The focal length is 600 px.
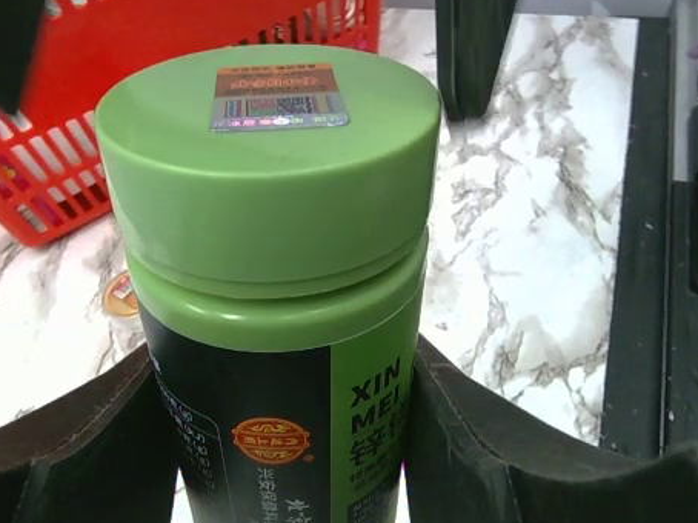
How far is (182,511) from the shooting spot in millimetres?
365

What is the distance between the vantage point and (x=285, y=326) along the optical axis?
81 millimetres

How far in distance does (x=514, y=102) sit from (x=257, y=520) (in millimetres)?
534

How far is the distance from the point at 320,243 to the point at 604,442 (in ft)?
1.159

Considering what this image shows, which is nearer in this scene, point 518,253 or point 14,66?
point 14,66

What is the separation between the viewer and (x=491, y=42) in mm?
80

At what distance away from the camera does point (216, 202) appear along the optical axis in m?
0.069

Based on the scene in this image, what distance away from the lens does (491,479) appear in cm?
6.4

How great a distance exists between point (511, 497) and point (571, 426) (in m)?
0.348

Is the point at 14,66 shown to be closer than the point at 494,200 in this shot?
Yes

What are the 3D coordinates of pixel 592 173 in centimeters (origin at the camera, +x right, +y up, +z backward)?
(20.0, 7.3, -50.5)

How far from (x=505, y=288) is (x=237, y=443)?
0.371m

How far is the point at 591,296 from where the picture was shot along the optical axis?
431 mm

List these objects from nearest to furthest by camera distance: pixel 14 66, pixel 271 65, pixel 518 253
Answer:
1. pixel 271 65
2. pixel 14 66
3. pixel 518 253

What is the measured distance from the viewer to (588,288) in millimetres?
436

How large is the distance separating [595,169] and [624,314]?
0.141 meters

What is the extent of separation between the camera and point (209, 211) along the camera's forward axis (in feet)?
0.230

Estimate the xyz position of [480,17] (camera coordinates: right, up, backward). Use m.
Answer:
(0.017, 0.031, -0.078)

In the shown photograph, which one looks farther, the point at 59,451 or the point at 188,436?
the point at 188,436

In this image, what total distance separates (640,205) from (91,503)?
487 mm

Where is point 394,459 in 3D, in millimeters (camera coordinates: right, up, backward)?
(9, -38, -115)

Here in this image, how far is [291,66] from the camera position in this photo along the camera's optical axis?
0.094 meters

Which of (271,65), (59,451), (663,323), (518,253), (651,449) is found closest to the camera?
(59,451)
